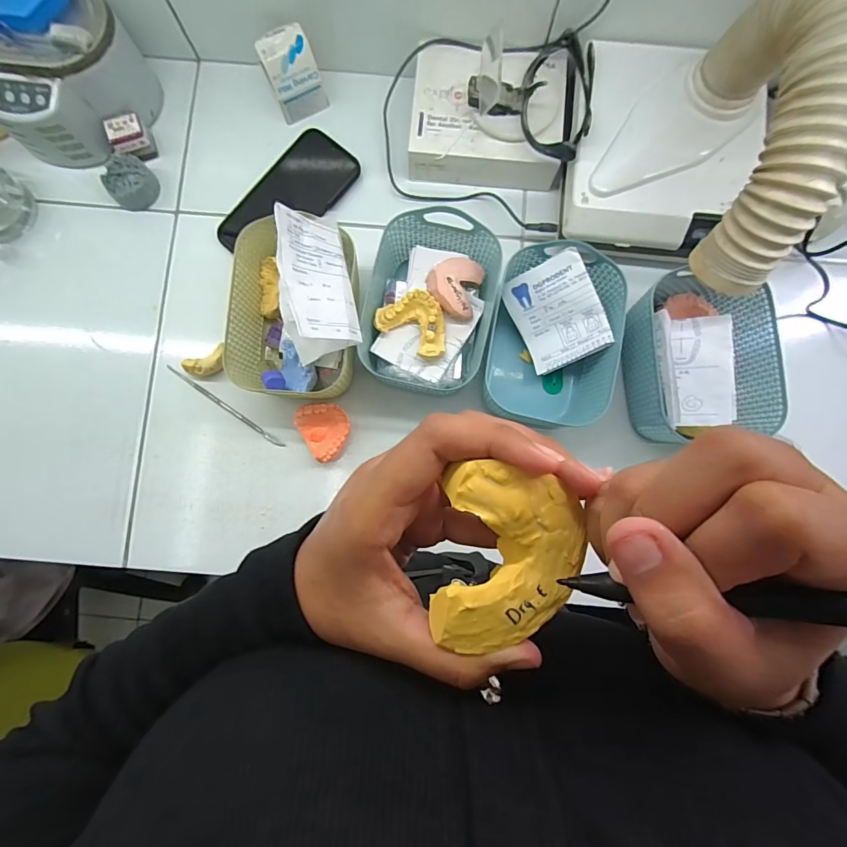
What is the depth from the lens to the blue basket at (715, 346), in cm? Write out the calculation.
Opposite edges: (680, 269), (680, 444)
Actual span across the view ≈ 17.3 cm
Apparent span = 444 − 269 = 175 px
Focal length ≈ 430 px
Distance from the camera = focal length × actual span ÷ apparent span = 430 × 17.3 ÷ 175 = 42.5 cm
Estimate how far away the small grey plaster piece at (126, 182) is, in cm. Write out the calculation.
Opposite edges: (109, 158), (154, 204)
Actual span across the view ≈ 7.2 cm
Apparent span = √((154 − 109)² + (204 − 158)²) = 64 px
Distance from the camera = focal length × actual span ÷ apparent span = 430 × 7.2 ÷ 64 = 48.4 cm
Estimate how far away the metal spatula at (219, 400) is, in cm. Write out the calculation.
Opposite edges: (166, 365), (282, 446)
Actual span across the view ≈ 15.4 cm
Apparent span = √((282 − 166)² + (446 − 365)²) = 141 px
Distance from the camera = focal length × actual span ÷ apparent span = 430 × 15.4 ÷ 141 = 47.0 cm
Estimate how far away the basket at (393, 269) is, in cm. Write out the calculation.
Opposite edges: (448, 207), (411, 391)
Actual span across the view ≈ 19.2 cm
Apparent span = √((448 − 411)² + (391 − 207)²) = 188 px
Distance from the camera = focal length × actual span ÷ apparent span = 430 × 19.2 ÷ 188 = 43.9 cm
